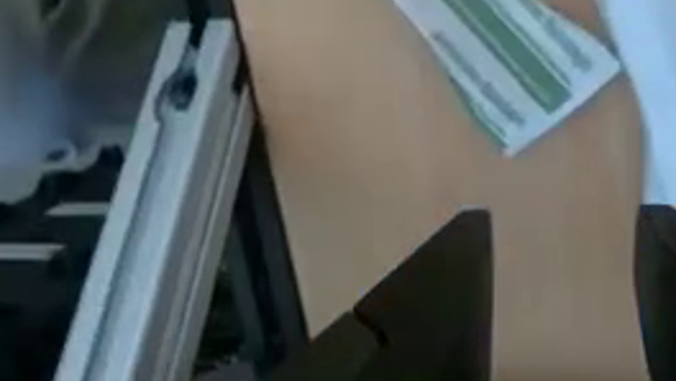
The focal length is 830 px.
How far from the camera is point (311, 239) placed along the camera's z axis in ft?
0.718

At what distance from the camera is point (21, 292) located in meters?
0.318

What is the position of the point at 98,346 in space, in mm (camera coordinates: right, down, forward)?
(-48, 32, 186)

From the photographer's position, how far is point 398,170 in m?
0.199

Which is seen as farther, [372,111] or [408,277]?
[372,111]

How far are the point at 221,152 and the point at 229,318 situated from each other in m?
0.057

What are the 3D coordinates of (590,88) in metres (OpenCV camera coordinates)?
(0.054, -0.022, 0.170)

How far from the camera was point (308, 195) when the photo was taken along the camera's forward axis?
0.214 m

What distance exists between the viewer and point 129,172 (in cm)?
19.9

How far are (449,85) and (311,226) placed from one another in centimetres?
5.5

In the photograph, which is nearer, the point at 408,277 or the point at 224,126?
the point at 408,277

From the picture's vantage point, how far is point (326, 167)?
208mm

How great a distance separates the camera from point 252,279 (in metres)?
0.231

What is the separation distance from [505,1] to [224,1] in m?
0.070

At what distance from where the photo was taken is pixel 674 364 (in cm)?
8.6

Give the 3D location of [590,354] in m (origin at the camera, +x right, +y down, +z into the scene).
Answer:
(0.060, 0.039, 0.195)

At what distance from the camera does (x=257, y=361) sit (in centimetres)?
24.0

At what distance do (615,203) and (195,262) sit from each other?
9.4 cm

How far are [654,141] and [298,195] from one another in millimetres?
91
